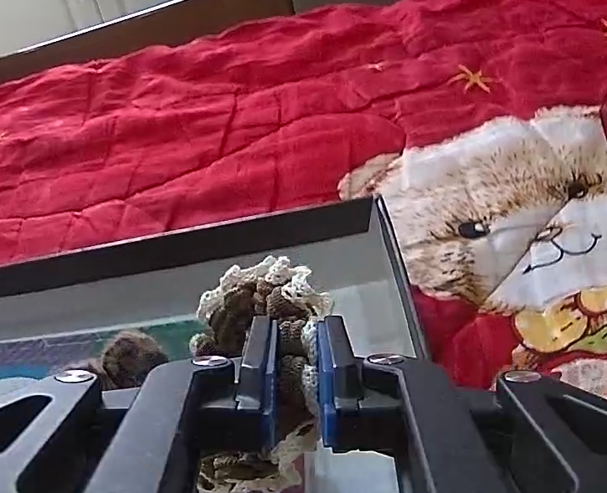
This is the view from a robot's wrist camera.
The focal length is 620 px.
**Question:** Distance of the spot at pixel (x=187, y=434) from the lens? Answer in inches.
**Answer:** 3.1 in.

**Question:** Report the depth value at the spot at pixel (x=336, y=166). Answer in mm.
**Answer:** 316 mm.

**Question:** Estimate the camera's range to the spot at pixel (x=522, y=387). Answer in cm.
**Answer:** 8.6 cm.

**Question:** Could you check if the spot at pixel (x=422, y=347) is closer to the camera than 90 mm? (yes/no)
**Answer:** No.

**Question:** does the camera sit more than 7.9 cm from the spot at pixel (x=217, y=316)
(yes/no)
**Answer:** Yes.

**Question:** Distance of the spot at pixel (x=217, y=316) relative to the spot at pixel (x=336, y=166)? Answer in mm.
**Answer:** 178 mm.

